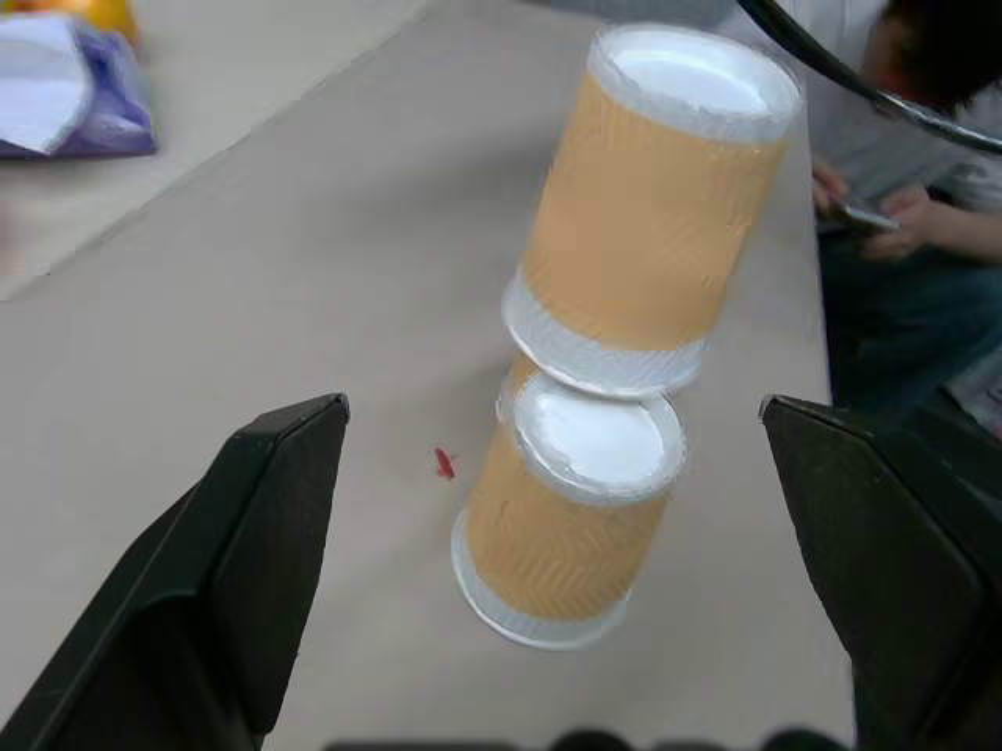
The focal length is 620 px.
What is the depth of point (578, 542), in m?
0.18
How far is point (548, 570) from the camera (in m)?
0.19
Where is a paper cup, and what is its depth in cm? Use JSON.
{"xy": [674, 144], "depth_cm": 13.8}
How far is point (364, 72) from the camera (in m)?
0.50
